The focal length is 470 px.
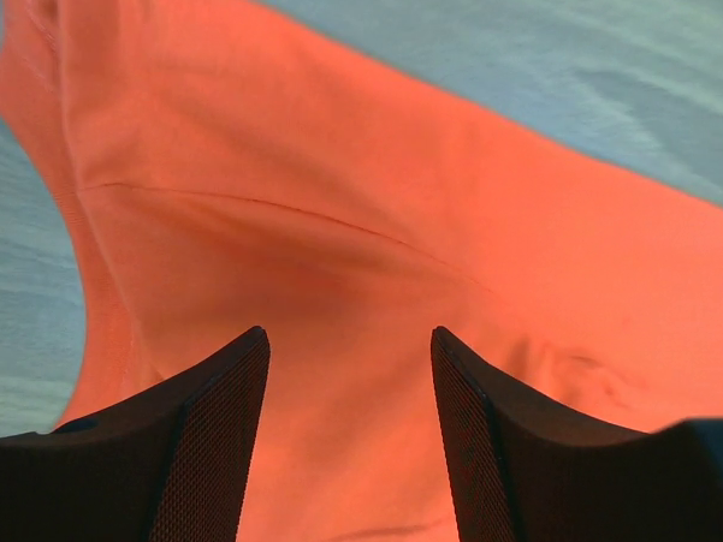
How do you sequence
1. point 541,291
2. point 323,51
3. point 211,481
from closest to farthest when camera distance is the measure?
point 211,481 → point 323,51 → point 541,291

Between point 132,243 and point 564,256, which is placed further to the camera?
point 564,256

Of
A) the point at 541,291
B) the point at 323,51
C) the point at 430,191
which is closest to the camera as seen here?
the point at 323,51

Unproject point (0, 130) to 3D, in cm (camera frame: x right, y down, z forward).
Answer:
(-11.6, -4.5, 15.2)

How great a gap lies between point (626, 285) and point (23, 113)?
0.805ft

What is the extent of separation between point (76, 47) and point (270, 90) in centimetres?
6.1

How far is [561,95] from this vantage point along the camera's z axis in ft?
0.60

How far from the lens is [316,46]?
16.2 cm

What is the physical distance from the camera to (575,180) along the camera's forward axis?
0.639ft

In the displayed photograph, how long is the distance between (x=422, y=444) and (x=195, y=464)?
0.492 feet

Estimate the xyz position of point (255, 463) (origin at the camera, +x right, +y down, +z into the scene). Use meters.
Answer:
(-0.046, 0.084, 0.203)

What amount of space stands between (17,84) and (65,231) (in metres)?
0.05

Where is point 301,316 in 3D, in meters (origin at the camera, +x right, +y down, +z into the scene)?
(-0.024, 0.018, 0.188)

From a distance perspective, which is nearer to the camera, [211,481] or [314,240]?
[211,481]

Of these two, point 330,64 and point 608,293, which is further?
point 608,293

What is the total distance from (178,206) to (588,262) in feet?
0.56

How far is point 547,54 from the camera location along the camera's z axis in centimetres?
17.8

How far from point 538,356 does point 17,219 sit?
21.4cm

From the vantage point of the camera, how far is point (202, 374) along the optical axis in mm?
103

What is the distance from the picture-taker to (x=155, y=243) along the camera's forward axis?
0.555 ft

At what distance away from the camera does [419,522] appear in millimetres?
230

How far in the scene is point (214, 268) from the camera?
0.577 ft

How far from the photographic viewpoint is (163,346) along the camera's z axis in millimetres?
181
